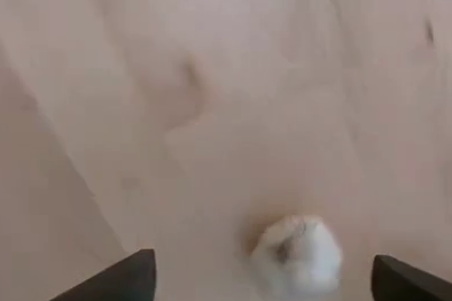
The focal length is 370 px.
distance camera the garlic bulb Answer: 7.9 inches.
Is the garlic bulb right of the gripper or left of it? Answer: Right.
